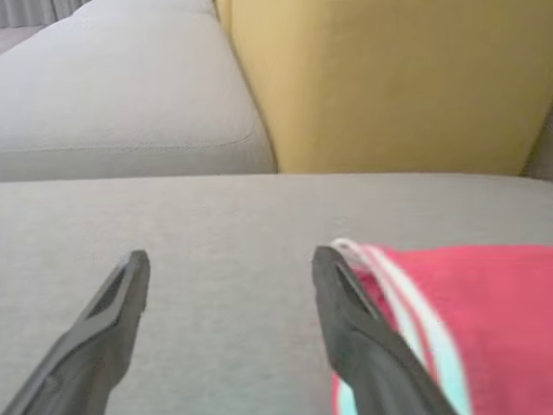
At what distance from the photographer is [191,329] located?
0.675 feet

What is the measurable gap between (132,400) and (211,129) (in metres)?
0.436

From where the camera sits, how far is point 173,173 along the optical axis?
529 millimetres

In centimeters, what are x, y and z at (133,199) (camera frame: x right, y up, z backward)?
(-11.6, 0.7, -32.4)

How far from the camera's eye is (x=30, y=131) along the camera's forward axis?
0.508 meters

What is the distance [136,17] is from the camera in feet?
3.805

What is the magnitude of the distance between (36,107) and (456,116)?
0.544 metres

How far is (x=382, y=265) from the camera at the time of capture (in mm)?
167

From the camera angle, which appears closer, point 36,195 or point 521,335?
point 521,335

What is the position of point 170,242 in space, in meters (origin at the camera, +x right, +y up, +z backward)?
(-0.071, -0.024, -0.269)

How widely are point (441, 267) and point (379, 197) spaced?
199 millimetres

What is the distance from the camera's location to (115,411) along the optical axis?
0.541ft

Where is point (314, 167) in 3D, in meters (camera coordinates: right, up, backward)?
(0.047, 0.050, -0.531)

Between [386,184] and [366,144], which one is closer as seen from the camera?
[386,184]

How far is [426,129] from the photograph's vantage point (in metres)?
0.502

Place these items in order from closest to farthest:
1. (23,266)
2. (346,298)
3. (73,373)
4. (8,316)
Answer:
(73,373) → (346,298) → (8,316) → (23,266)

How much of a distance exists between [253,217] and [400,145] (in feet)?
0.883

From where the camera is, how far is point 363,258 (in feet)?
0.573

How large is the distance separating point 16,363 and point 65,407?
154 mm

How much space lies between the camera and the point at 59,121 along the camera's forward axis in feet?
1.723

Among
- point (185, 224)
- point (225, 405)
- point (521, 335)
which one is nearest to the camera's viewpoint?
point (521, 335)

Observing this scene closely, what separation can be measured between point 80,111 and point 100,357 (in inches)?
21.90
